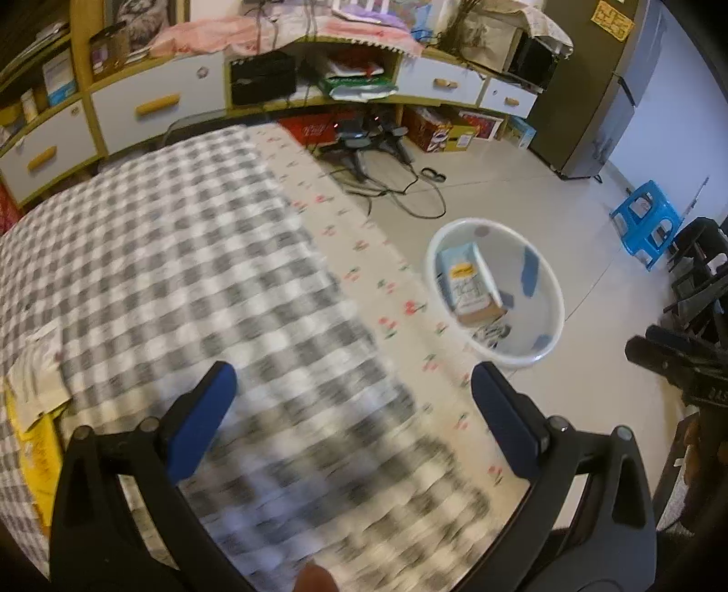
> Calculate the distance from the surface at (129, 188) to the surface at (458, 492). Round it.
~45 cm
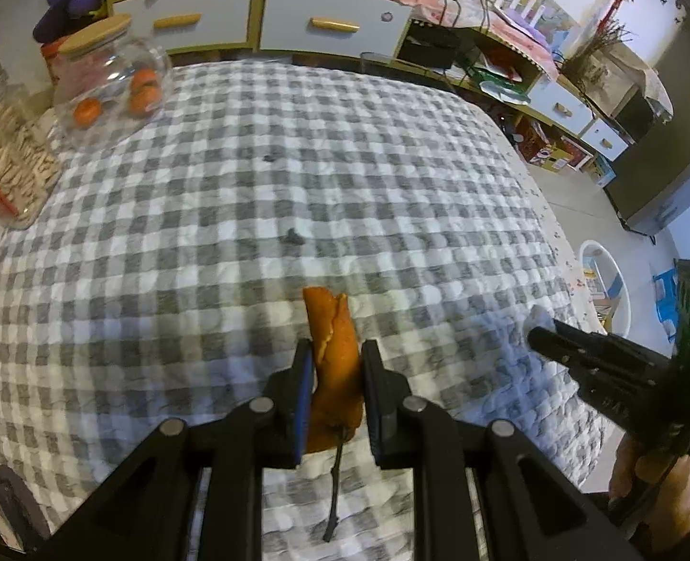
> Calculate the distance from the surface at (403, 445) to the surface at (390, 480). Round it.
~14 cm
